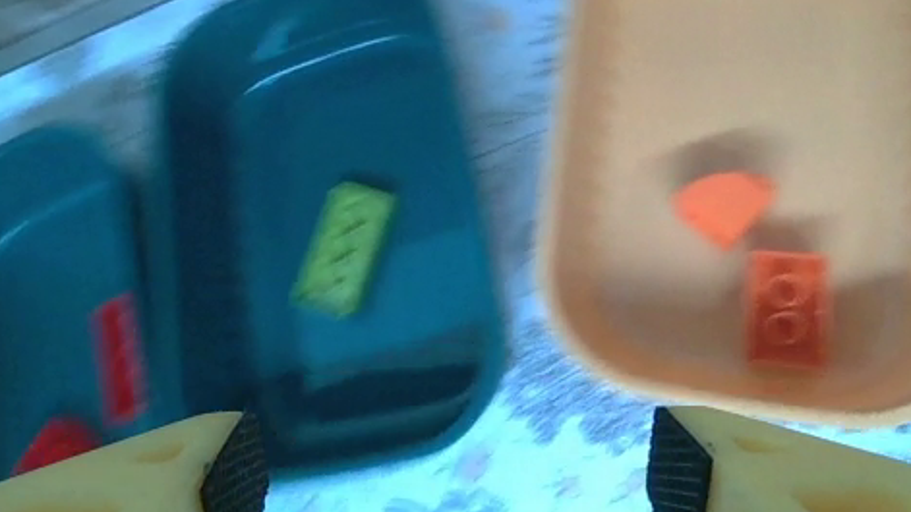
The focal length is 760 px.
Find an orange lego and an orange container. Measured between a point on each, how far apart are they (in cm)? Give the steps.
Orange lego: at (788, 283), depth: about 32.0 cm
Orange container: at (780, 18), depth: about 37.3 cm
Gap across the image: about 12.4 cm
Depth gap = 37.3 - 32.0 = 5.3 cm
Total distance = sqrt(gap across the image^2 + depth gap^2) = sqrt(12.4^2 + 5.3^2) = 13.5 cm
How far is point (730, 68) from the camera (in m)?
0.37
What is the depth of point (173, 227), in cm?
38.3
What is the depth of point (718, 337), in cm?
34.1
